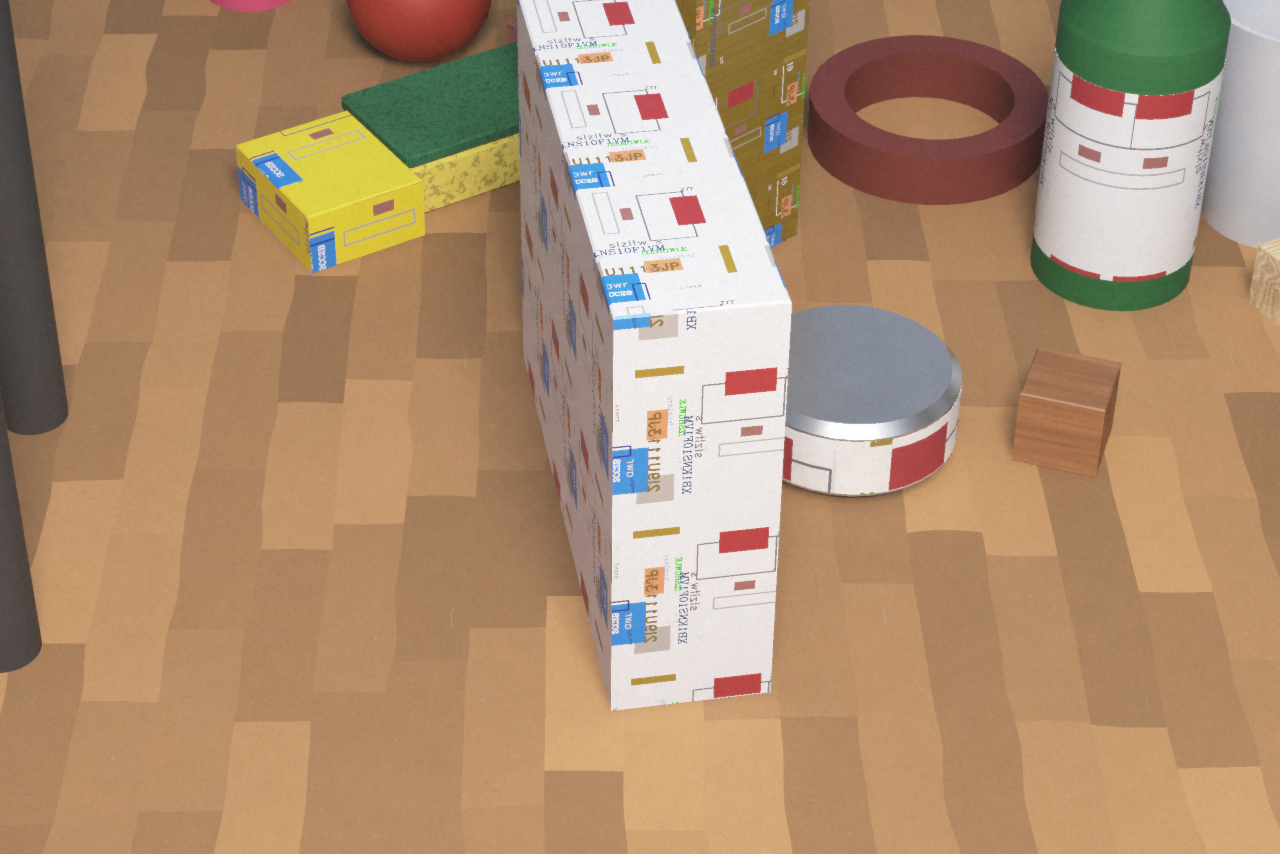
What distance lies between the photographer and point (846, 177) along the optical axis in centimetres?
120.9

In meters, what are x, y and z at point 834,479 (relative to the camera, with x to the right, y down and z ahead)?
(0.073, 0.020, 1.029)

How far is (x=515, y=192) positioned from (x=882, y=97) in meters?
0.18

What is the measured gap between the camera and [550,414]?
1034mm

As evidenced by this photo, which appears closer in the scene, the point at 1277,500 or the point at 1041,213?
the point at 1277,500

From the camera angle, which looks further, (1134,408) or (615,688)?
(1134,408)

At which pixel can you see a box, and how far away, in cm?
(651, 349), 85.2 cm

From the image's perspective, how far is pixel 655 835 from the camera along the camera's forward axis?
89.9cm

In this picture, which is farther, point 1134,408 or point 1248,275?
point 1248,275

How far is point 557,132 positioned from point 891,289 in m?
0.26

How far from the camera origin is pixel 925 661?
38.06 inches

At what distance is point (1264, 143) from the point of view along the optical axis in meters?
1.14

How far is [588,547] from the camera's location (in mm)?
960

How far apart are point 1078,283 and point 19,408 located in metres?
0.43

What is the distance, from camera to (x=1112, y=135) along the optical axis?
42.83 inches

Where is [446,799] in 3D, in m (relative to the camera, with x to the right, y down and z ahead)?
(-0.064, 0.124, 0.911)

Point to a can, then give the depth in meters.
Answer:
(867, 402), 1.028 meters

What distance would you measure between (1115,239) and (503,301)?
9.92 inches

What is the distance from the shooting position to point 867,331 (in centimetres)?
106.4
